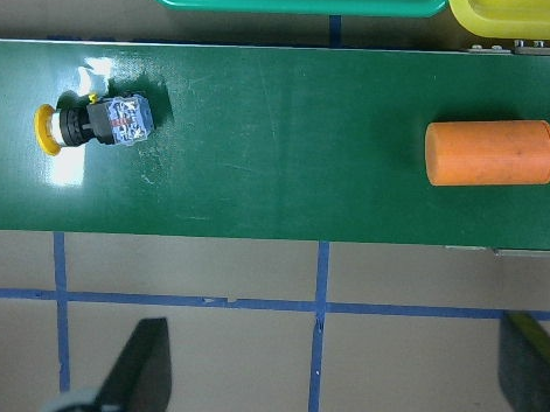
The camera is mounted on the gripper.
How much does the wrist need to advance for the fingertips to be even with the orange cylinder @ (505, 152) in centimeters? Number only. 22.8
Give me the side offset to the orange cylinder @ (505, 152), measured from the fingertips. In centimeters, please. right by 13.9
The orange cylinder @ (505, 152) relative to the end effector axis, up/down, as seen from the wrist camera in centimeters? up by 1.8
